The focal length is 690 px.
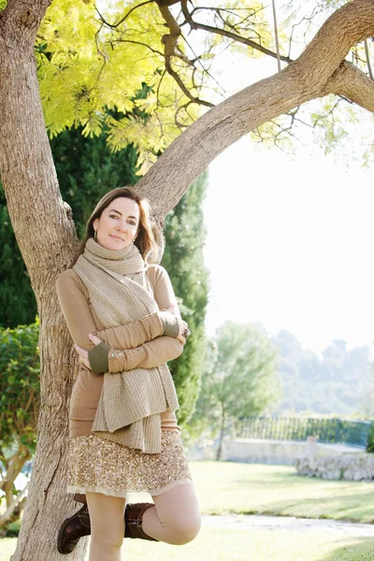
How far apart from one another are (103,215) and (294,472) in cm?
1039

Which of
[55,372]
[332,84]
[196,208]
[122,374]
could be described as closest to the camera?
[122,374]

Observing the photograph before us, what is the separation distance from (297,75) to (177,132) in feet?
5.74

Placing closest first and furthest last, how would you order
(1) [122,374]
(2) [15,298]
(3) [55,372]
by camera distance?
1. (1) [122,374]
2. (3) [55,372]
3. (2) [15,298]

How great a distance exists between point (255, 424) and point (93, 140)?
13181mm

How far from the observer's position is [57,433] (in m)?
3.35

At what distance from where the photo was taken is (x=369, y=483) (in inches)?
405

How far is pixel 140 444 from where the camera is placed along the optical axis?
8.36 ft

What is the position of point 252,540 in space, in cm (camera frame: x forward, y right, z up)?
(528, 51, -200)

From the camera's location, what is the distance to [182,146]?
12.2 ft

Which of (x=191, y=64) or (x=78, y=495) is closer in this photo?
(x=78, y=495)

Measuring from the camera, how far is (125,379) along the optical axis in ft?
8.55

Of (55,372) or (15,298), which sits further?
(15,298)

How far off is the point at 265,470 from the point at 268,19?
368 inches

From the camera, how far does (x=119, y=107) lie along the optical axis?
5180 mm

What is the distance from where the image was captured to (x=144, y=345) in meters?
2.66

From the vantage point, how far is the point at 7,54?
11.1ft

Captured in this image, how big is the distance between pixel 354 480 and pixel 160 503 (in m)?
9.15

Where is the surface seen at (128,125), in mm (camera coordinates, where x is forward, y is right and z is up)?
(5023, -428, 1134)

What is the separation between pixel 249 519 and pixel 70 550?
4199 millimetres

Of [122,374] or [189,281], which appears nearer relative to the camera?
[122,374]

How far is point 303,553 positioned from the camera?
4.66 meters

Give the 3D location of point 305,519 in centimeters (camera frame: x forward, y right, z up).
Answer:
(691, 119, -241)
